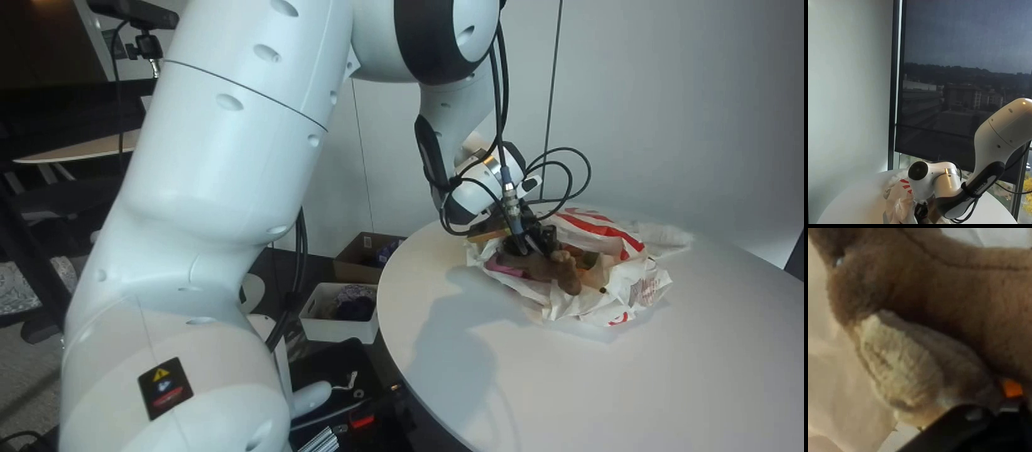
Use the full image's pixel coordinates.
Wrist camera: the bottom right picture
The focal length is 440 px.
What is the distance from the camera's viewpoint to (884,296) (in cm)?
12.6

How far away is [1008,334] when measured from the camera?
0.123 metres

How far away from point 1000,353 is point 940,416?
2.5cm

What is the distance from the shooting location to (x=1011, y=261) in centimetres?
12.4

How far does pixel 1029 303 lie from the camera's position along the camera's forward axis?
11.9 cm

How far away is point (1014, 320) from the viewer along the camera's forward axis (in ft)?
0.397

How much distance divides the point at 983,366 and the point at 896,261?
0.128 feet

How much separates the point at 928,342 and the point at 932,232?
3.3cm

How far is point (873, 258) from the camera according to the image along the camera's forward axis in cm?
12.5

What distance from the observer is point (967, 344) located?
0.130 metres

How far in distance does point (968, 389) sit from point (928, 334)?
1.9 cm

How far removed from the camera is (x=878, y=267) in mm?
125

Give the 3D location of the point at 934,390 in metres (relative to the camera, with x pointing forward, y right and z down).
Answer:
(0.122, 0.004, 0.014)

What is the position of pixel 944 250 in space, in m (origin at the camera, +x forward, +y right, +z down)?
(0.129, 0.007, -0.026)

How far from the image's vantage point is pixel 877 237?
0.415ft

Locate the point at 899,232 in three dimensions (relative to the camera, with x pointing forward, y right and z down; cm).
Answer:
(12.8, -0.6, -3.1)
